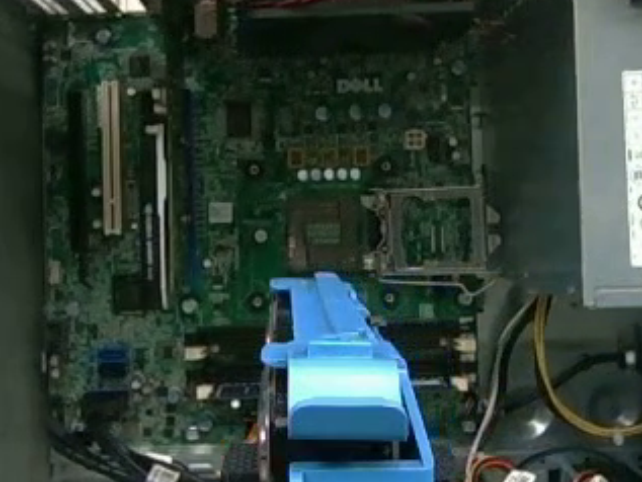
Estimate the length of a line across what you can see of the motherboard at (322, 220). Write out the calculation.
Real size ~ 24.5 cm
Endpoints: (47, 225), (488, 218)
Size in pixels = sqrt((488 - 47)**2 + (225 - 218)**2) = 441 px
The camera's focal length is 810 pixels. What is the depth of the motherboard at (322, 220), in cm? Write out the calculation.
Distance = focal length * real size / size in pixels = 810 * 24.5 / 441 = 45.0 cm
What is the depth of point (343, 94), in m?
0.458
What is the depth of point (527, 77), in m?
0.381
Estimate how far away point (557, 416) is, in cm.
42.4
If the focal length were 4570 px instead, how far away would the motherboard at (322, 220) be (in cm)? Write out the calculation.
Distance = focal length * real size / size in pixels = 4570 * 24.5 / 441 = 253.9 cm
